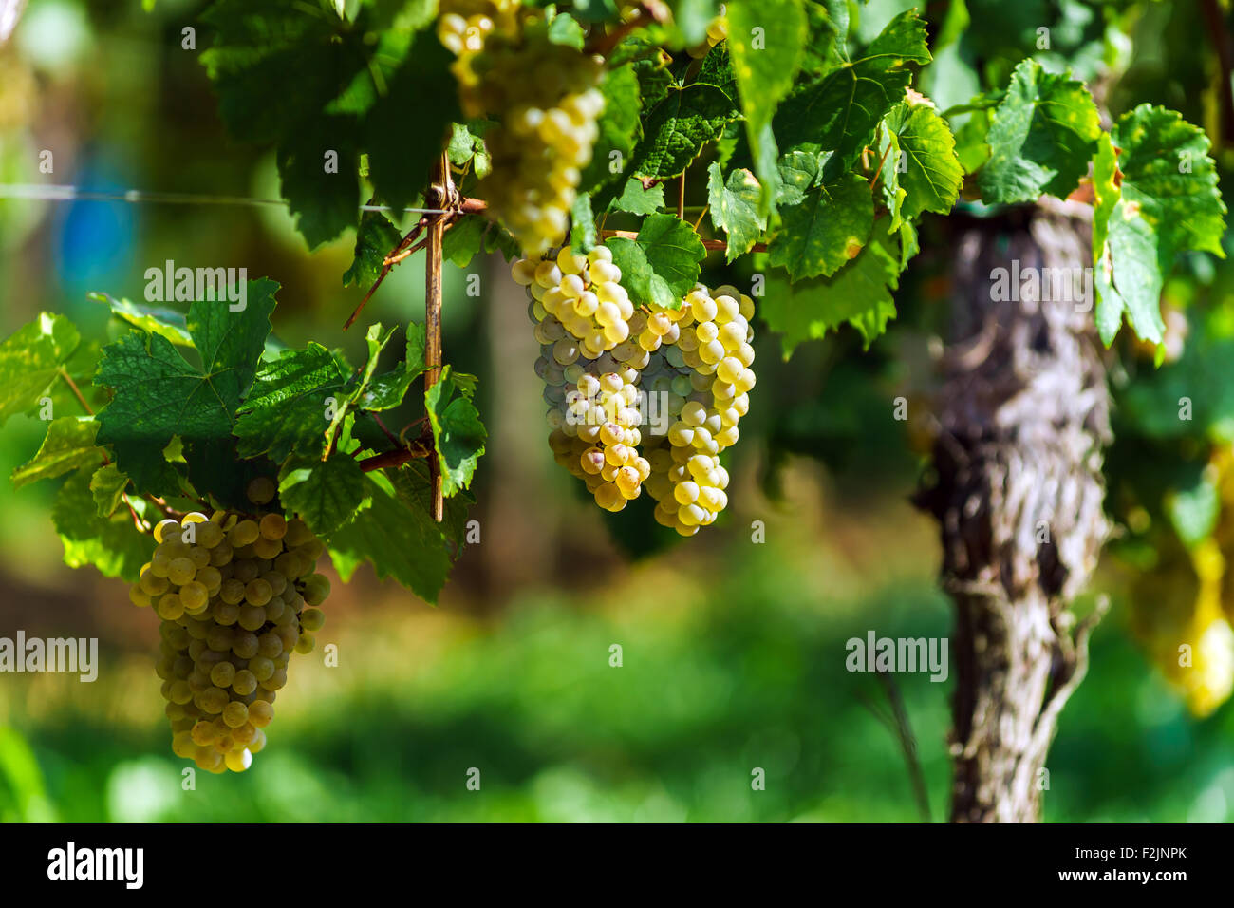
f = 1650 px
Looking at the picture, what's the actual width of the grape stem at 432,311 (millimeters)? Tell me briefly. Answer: Edge to edge, the grape stem at 432,311 spans 7 mm.
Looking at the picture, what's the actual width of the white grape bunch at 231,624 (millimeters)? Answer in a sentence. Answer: Edge to edge, the white grape bunch at 231,624 spans 90 mm.
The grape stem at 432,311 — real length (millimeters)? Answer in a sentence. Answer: Lengthwise, the grape stem at 432,311 comes in at around 170 mm.
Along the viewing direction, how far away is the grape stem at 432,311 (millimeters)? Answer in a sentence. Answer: From the viewpoint of this photo, the grape stem at 432,311 is 768 mm away.
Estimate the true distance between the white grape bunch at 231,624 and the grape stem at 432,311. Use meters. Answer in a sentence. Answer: The real-world distance between the white grape bunch at 231,624 and the grape stem at 432,311 is approximately 0.182 m.
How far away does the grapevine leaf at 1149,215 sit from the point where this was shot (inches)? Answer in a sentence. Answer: Looking through the camera, the grapevine leaf at 1149,215 is about 35.1 in away.
